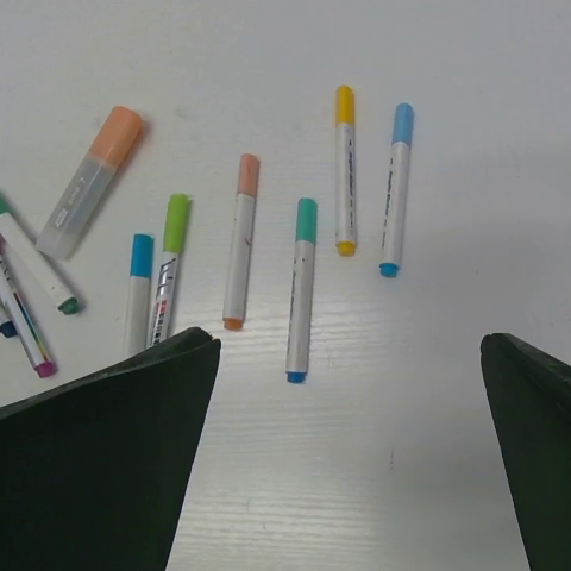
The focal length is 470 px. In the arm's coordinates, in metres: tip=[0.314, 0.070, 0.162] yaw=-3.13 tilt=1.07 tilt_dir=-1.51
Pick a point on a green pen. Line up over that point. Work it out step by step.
Green pen: at (174, 234)
Spot straight below the gripper: (370, 359)
Offset right in the image ≈ -0.134 m
Offset up in the image ≈ 0.083 m
Image right, in the arm's axes = (cos(yaw), sin(yaw)) = (cos(-3.13), sin(-3.13)) = (-1.000, -0.012)
Image up, in the arm's axes = (-sin(yaw), cos(yaw)) = (0.012, -1.000)
Move = offset right · image right + offset up · image up = -0.134 · (-1.000, -0.012) + 0.083 · (0.012, -1.000) = (0.135, -0.081) m
Goal = tip + move = (0.314, 0.070) + (0.135, -0.081) = (0.449, -0.011) m
Distance to move = √(0.135² + (-0.081)²) = 0.157 m
Lined up before the move (within 0.02 m)? 0.157 ≥ 0.02, so no
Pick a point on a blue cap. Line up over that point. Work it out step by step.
Blue cap: at (403, 112)
Spot straight below the gripper: (370, 359)
Offset right in the image ≈ 0.024 m
Offset up in the image ≈ 0.171 m
Image right, in the arm's axes = (cos(yaw), sin(yaw)) = (cos(-3.13), sin(-3.13)) = (-1.000, -0.012)
Image up, in the arm's axes = (-sin(yaw), cos(yaw)) = (0.012, -1.000)
Move = offset right · image right + offset up · image up = 0.024 · (-1.000, -0.012) + 0.171 · (0.012, -1.000) = (-0.022, -0.171) m
Goal = tip + move = (0.314, 0.070) + (-0.022, -0.171) = (0.292, -0.101) m
Distance to move = √((-0.022)² + (-0.171)²) = 0.172 m
Lined up before the move (within 0.02 m)? 0.172 ≥ 0.02, so no
